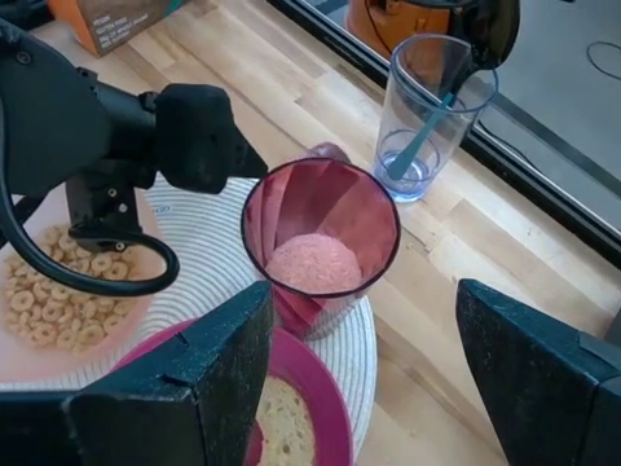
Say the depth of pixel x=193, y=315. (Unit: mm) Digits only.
376
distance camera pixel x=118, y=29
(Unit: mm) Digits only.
510
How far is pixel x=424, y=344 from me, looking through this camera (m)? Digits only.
0.377
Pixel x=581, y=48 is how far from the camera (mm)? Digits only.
1888
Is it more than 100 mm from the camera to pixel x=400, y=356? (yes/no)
yes
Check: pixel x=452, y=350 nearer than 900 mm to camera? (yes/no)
yes
